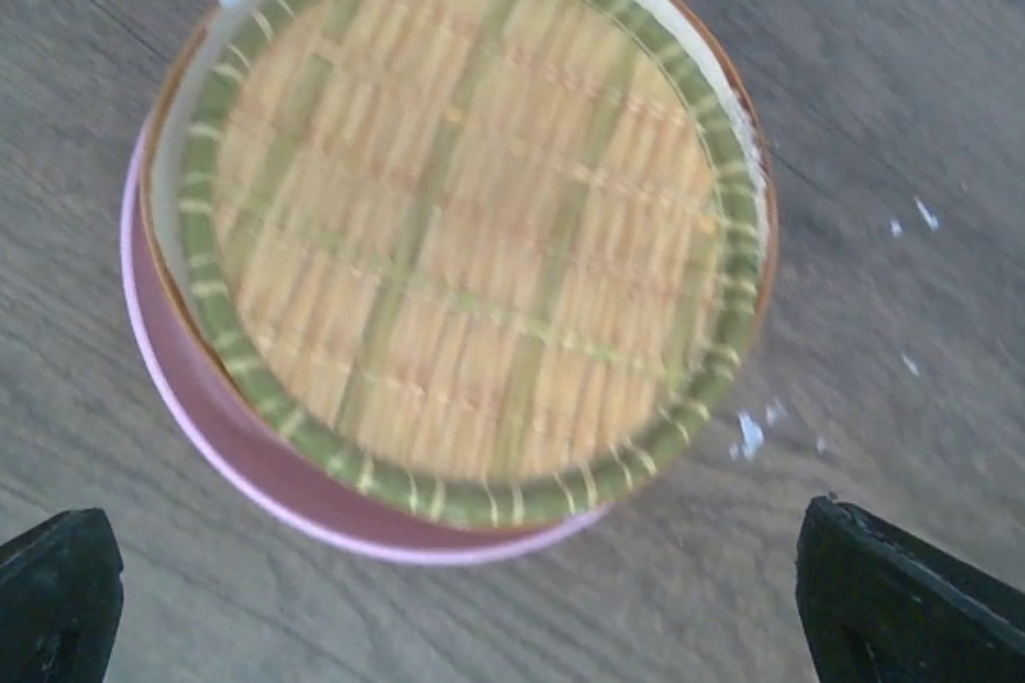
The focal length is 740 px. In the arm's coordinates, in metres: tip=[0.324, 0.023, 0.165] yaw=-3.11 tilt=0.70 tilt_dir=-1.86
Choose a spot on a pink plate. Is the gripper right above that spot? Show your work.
Pink plate: pixel (264, 468)
Where the gripper would land: (358, 501)
Error right in the image ≈ -0.024 m
Error up in the image ≈ 0.009 m
Image right, in the arm's axes = (cos(yaw), sin(yaw)) = (cos(-3.11), sin(-3.11)) = (-1.000, -0.032)
Image up, in the arm's axes = (-sin(yaw), cos(yaw)) = (0.032, -1.000)
Move = error right * image right + error up * image up = -0.024 * (-1.000, -0.032) + 0.009 * (0.032, -1.000) = (0.024, -0.008) m
Target = tip + move = (0.324, 0.023) + (0.024, -0.008) = (0.348, 0.015) m
Distance to move = sqrt(0.024^2 + (-0.008)^2) = 0.025 m
Lined up (within 0.02 m)? 0.025 >= 0.02, so no
